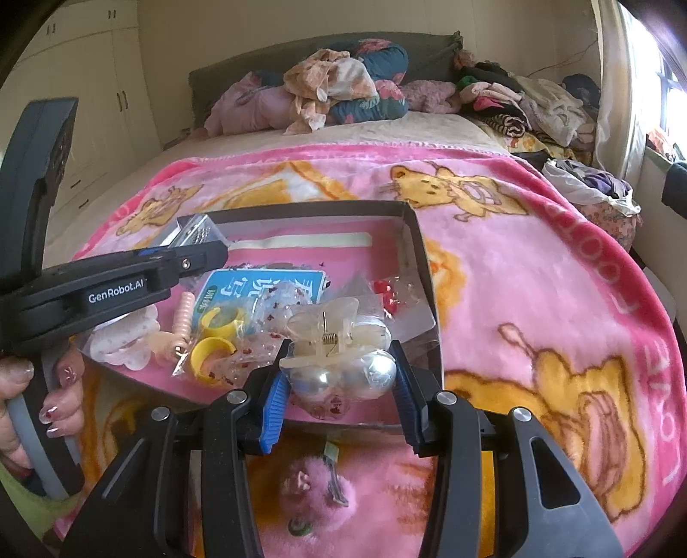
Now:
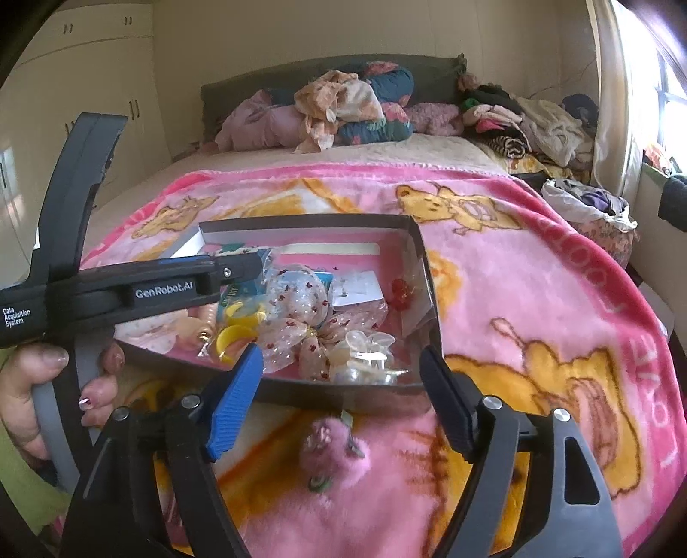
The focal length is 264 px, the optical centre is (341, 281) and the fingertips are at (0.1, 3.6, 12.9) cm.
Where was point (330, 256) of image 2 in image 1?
[318, 249]
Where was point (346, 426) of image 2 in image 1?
[329, 466]
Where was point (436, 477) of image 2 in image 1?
[428, 513]
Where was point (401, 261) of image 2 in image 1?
[396, 254]
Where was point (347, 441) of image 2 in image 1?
[329, 485]
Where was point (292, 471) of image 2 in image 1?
[274, 508]
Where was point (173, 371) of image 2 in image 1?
[146, 393]
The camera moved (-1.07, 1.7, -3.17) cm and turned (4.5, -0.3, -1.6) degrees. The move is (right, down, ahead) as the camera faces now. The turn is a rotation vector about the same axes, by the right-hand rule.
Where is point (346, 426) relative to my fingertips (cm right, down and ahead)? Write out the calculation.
Same point in image 1: (329, 466)
Lens distortion: too large to triangulate
Depth ≈ 12.2 cm
Right of the camera ≈ 0.3 cm
Down from the camera ≈ 7.5 cm
Offset = (right, down, depth) - fingertips = (0.3, 7.5, 12.2) - (0.1, 3.6, 12.9) = (0.2, 3.9, -0.7) cm
Between the fingers? no
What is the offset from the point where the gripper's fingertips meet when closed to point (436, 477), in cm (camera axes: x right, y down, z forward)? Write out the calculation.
Same point in image 1: (428, 513)
Lens distortion: too large to triangulate
Depth ≈ 11.2 cm
Right of the camera ≈ 5.4 cm
Down from the camera ≈ 11.1 cm
Offset = (right, down, depth) - fingertips = (5.4, 11.1, 11.2) - (0.1, 3.6, 12.9) = (5.3, 7.5, -1.7) cm
Between the fingers? no
